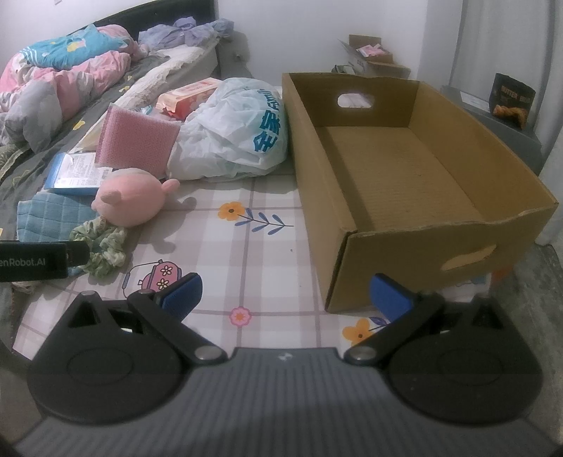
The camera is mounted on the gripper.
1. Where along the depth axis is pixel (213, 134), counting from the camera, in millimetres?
343 mm or so.
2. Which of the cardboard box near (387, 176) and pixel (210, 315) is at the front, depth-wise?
The closer one is pixel (210, 315).
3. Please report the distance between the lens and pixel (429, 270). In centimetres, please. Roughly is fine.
Approximately 21 cm.
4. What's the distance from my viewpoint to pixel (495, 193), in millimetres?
The depth is 300 mm.
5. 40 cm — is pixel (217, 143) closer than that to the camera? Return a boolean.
true
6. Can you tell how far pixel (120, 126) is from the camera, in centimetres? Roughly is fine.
About 29 cm from the camera.
